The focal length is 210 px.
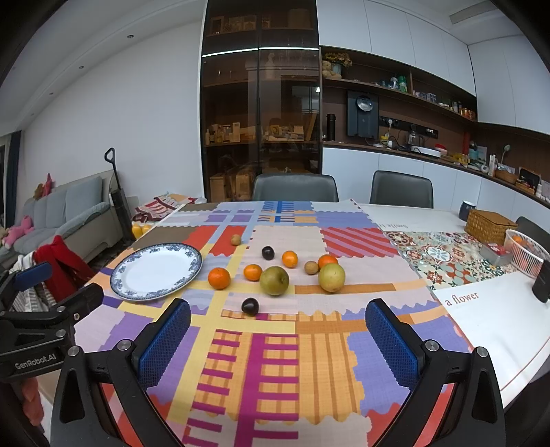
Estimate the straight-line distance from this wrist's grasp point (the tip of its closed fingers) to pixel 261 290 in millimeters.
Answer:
242

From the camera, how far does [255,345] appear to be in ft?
0.84

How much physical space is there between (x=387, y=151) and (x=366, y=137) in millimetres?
385

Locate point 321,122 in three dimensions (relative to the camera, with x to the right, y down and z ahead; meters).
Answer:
(0.287, -0.766, 1.249)

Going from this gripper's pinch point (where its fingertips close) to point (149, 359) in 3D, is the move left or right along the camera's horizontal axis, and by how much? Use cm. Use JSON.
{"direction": "left", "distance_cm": 5.1}

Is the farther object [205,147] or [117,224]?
[117,224]

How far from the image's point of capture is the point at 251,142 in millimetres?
1373

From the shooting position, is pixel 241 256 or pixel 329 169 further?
pixel 329 169

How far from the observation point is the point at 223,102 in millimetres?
1298

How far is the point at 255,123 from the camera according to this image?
4.269 feet

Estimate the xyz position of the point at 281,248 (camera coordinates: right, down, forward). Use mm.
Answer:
(7, 27, 502)

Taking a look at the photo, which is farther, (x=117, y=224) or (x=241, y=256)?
(x=117, y=224)

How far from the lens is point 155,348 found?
0.07 m

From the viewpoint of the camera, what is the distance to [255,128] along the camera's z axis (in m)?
1.32

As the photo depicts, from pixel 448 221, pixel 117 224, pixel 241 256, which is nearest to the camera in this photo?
pixel 241 256

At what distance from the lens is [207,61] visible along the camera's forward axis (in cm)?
107.0

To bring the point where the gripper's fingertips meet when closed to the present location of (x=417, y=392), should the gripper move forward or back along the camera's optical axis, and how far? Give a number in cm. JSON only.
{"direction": "back", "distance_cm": 8.9}

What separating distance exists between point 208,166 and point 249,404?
1519mm

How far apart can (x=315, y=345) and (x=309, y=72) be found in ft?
5.05

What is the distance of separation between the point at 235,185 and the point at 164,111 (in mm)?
1013

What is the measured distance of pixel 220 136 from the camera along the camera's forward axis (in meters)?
1.40

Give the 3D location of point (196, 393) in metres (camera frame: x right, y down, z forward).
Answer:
(-0.095, 0.181, 0.183)

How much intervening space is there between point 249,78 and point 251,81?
0.03m

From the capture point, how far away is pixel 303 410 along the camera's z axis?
170mm

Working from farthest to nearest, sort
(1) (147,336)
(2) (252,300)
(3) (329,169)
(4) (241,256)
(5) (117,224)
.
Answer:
(5) (117,224)
(3) (329,169)
(4) (241,256)
(2) (252,300)
(1) (147,336)

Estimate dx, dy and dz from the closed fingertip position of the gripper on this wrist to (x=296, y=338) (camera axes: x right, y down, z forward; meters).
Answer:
(0.024, 0.103, 0.138)

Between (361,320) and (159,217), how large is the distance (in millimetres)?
1484
